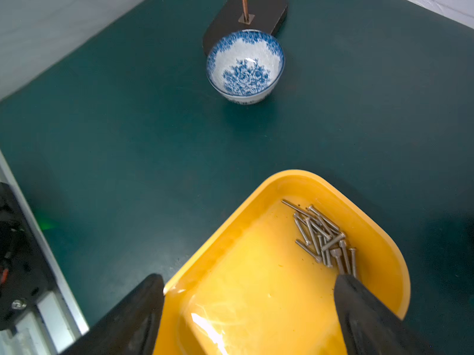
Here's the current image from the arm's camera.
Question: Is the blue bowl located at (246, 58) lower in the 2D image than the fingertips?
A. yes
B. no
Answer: B

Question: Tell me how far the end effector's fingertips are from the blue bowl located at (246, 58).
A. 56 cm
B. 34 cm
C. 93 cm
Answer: B

